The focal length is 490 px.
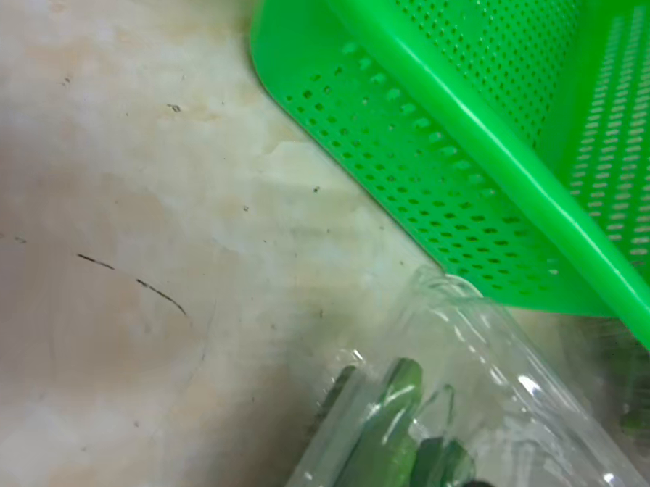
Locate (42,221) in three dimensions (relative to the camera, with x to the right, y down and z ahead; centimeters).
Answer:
(-10.2, -0.7, 15.9)

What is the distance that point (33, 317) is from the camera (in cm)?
15.1

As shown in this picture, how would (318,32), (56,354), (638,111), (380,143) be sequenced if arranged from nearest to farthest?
(56,354), (318,32), (380,143), (638,111)

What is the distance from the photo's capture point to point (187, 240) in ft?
0.631

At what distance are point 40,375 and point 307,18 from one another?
0.150 m

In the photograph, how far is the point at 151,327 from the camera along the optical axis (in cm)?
17.6

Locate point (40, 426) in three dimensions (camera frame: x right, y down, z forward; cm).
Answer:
(-9.4, 5.8, 14.7)

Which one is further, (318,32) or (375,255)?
(375,255)

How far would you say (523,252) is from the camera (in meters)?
0.219

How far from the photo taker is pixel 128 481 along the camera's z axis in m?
0.161

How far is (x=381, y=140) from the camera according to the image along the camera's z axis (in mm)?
207

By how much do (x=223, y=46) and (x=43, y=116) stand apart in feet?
0.298

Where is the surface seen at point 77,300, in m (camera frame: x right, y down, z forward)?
(-0.089, 0.020, 0.161)

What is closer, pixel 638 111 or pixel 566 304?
pixel 566 304

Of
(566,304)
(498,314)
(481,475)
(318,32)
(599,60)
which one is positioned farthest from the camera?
(599,60)

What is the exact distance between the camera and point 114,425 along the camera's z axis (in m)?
0.162

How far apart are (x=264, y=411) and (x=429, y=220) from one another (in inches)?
4.31

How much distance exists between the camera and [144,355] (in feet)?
0.566

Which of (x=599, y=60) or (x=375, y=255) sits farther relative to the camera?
(x=599, y=60)

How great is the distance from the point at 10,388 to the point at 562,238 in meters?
0.184

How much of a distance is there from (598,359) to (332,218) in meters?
0.203

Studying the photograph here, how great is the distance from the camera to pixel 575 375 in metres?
0.328

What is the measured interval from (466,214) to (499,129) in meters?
0.061
